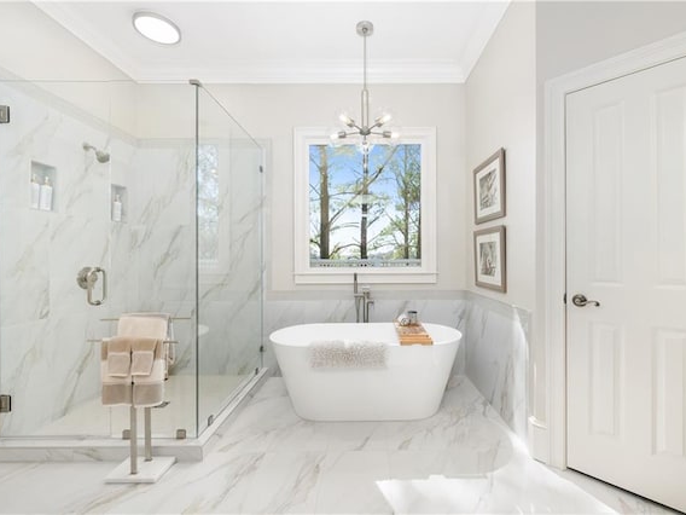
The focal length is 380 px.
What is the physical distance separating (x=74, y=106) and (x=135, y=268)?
1.05 meters

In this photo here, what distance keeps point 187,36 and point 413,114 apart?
190 centimetres

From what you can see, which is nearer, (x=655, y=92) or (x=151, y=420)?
(x=655, y=92)

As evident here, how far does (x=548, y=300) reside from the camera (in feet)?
6.50

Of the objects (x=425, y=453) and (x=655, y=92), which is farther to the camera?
(x=425, y=453)

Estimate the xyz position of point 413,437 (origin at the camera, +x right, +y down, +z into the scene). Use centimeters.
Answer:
(43, 109, 231)

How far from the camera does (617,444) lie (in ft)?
5.88

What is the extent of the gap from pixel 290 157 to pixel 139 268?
1.66m

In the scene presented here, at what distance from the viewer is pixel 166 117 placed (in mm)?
2298

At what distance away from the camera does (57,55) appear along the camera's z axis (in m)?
2.56

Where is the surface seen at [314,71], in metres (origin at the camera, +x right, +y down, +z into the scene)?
(-0.24, -1.61, 3.32)

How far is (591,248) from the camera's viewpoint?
187 centimetres

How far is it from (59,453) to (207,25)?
2868mm

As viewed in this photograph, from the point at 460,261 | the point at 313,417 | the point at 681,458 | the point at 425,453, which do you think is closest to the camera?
the point at 681,458

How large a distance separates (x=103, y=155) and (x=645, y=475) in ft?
10.8

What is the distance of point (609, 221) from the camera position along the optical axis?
1.80 meters

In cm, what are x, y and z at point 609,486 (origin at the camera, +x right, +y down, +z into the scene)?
(129, 110, 180)

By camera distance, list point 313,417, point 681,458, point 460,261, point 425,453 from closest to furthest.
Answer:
1. point 681,458
2. point 425,453
3. point 313,417
4. point 460,261

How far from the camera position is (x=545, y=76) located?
1.98 m

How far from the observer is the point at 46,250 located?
2.26 meters

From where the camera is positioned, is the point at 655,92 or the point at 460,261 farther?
the point at 460,261

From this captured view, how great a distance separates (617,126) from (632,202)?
37 cm

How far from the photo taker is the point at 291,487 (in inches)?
72.0
